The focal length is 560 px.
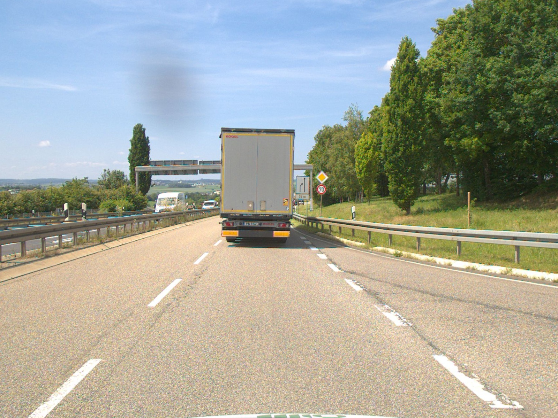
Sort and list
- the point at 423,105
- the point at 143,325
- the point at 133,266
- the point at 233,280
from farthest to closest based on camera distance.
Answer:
the point at 423,105 > the point at 133,266 > the point at 233,280 > the point at 143,325

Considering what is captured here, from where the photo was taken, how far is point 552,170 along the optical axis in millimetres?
30187

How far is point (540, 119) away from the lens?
24.9 m

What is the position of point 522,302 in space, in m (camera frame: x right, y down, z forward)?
(3.93, 1.44, 9.17)

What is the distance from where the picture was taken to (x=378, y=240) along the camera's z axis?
22425 mm

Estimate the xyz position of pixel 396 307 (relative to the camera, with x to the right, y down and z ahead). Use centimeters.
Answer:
(181, 145, 873)

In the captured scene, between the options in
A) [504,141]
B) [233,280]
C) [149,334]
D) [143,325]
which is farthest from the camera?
[504,141]

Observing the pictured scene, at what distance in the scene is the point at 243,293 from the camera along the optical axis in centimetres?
978

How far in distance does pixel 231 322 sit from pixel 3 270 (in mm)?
6329

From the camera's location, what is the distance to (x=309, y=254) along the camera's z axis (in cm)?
1753

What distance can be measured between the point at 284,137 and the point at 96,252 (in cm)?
702

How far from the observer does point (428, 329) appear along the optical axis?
7107mm

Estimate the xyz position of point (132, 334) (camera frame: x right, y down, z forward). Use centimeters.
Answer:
(-174, 142, 665)

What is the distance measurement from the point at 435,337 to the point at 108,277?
726 centimetres

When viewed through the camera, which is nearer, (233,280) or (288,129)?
(233,280)

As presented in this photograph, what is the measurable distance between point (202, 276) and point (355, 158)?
42945 mm

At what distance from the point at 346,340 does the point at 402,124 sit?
1072 inches

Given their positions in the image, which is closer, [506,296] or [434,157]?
[506,296]

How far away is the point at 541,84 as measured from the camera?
24.2 m

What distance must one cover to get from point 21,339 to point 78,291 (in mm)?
3492

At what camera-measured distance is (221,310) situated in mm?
8216

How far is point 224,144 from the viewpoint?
18.7 m

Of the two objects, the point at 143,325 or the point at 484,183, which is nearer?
the point at 143,325
